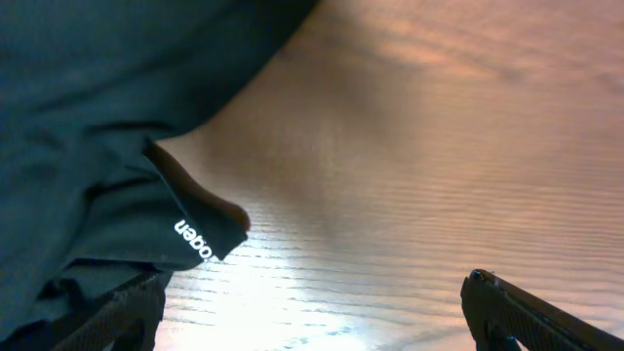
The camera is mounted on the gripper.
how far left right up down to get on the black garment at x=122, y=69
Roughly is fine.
left 11 centimeters, then up 5 centimeters
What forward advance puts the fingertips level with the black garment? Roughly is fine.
12 centimeters
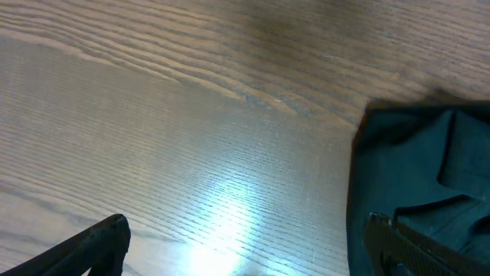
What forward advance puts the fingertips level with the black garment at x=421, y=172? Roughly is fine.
14 centimeters
